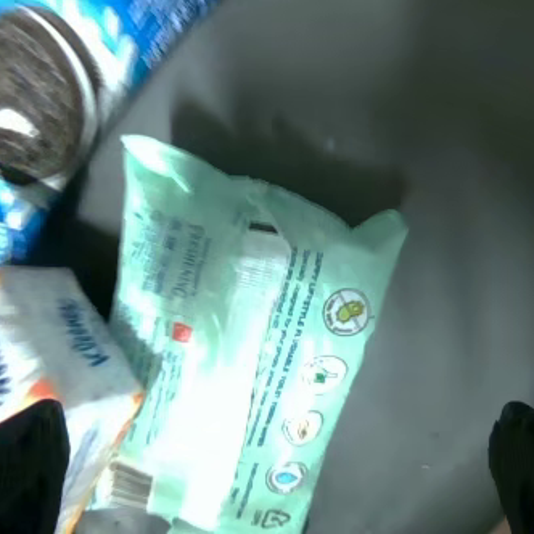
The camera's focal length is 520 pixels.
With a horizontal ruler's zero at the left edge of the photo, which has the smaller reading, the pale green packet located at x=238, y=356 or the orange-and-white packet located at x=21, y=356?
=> the orange-and-white packet
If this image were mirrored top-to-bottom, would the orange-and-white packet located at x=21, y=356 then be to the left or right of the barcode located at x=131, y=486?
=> left
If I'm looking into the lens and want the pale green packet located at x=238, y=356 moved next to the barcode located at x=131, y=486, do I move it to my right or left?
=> right
